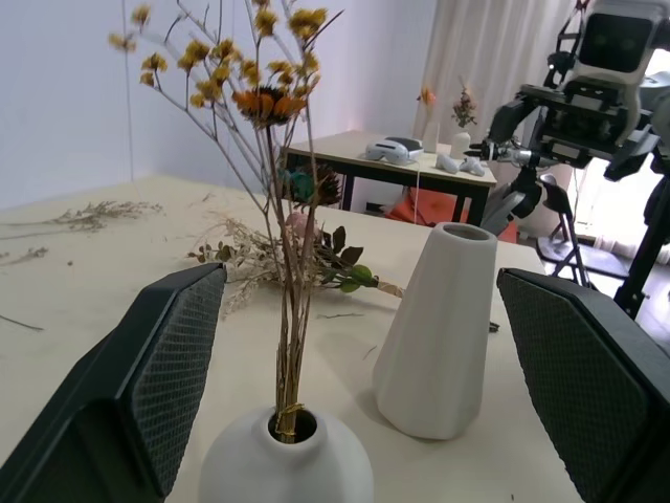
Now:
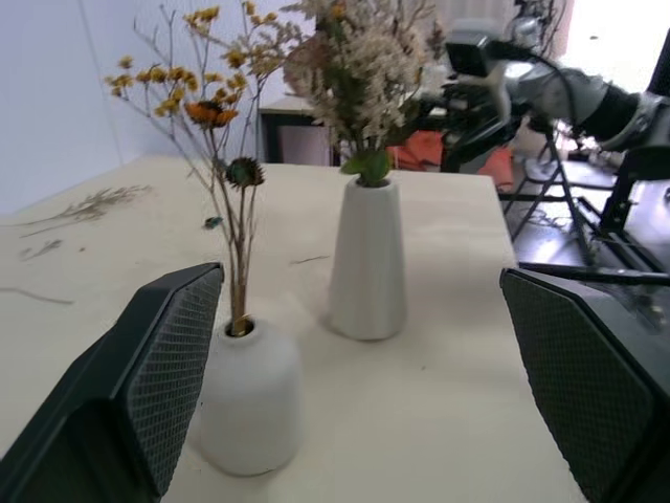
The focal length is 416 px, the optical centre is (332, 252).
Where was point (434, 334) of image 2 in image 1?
[505, 439]
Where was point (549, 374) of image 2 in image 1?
on the gripper
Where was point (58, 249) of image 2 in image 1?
[41, 259]
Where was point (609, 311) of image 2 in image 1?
on the gripper
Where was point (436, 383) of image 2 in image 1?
out of view
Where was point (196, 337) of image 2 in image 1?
on the gripper
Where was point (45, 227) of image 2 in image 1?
[32, 232]
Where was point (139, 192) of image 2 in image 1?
[147, 209]
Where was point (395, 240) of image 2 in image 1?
[487, 313]
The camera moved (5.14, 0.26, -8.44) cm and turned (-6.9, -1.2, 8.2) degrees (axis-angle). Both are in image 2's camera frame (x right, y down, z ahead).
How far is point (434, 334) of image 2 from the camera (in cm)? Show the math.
In image 1: (505, 439)
Lens distortion: small
Corrected for the turn = (505, 439) rotated by (6.9, 1.2, -8.2) degrees = (529, 357)
Parallax in x = 529 - 434 = 95 px
Pixels from centre = 529 - 332 = 197 px
Depth = (focal length * move right - pixels from centre * move ahead) / parallax = (416 * 5.14 - 197 * (-8.44)) / 95 = (2138.24 - (-1662.68)) / 95 = 3800.92 / 95 = 40.0 cm
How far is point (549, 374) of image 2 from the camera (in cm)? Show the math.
In image 1: it moves with the camera, so can't triangulate
Estimated depth: about 8.2 cm
